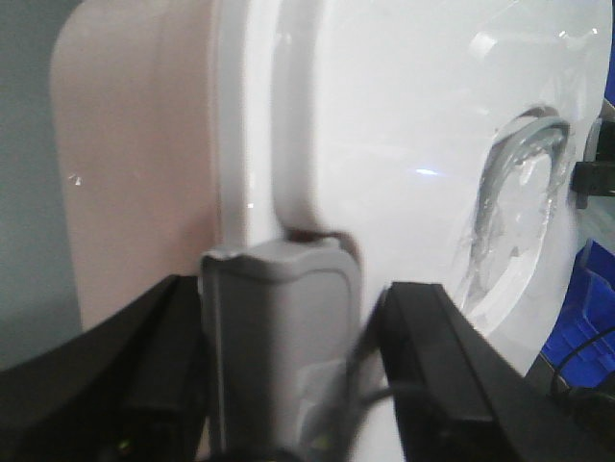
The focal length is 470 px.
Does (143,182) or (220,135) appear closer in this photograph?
(220,135)

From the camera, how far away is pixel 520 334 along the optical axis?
32.4 centimetres

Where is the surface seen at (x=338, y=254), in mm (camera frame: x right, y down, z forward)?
(9, 9, 95)

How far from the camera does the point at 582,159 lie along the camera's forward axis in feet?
1.018

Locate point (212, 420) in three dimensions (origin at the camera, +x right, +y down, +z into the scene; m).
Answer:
(-0.017, 0.043, 0.098)

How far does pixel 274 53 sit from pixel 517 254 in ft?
0.659

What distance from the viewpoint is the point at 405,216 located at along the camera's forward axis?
0.119 metres

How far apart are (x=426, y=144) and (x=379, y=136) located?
2.1 cm

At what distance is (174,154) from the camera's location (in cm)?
10.4

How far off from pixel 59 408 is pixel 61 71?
0.096 metres

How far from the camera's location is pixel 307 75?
9.0cm

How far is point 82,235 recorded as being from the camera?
14.3cm

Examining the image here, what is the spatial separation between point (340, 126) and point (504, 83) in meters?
0.092

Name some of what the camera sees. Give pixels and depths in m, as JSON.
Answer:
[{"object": "grey latch", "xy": [278, 337], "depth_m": 0.088}]

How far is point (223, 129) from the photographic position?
0.091 meters

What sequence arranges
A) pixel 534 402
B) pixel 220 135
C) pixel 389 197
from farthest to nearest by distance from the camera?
pixel 389 197 > pixel 220 135 > pixel 534 402

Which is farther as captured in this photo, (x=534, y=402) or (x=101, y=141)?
(x=101, y=141)

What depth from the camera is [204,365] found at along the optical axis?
9.3cm
